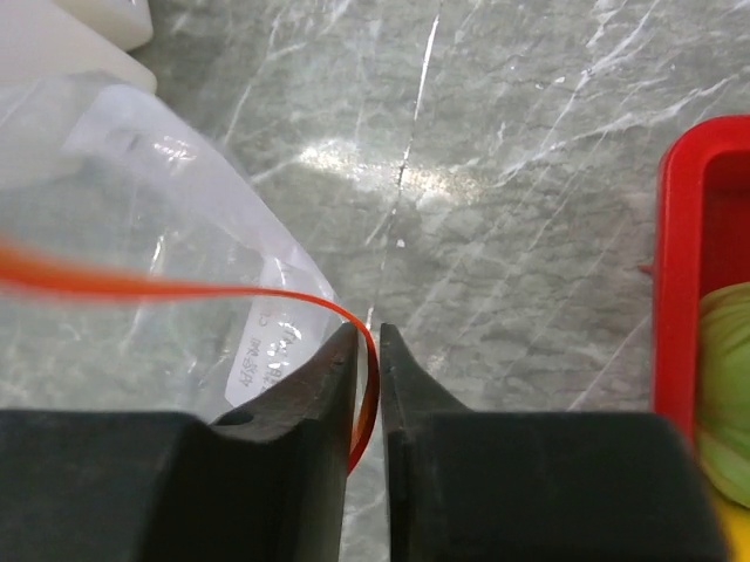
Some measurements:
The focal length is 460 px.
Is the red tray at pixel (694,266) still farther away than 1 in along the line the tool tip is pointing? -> yes
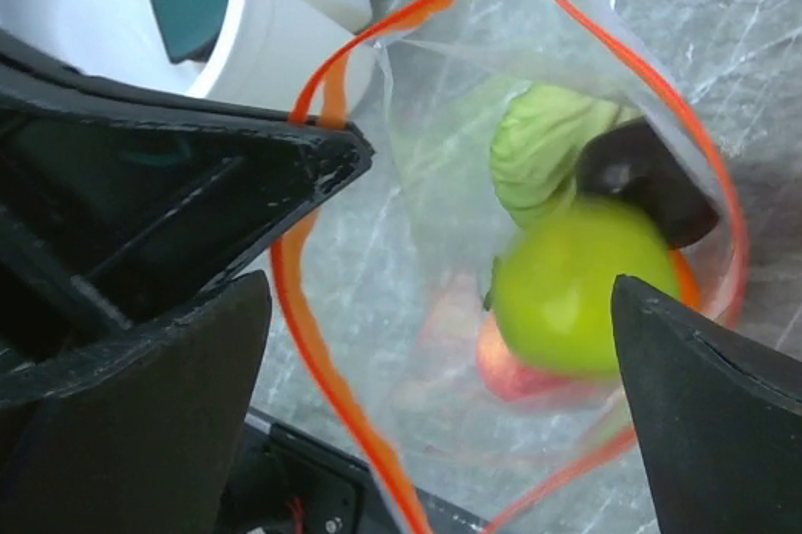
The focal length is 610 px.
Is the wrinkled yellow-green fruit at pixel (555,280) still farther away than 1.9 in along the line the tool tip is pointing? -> yes
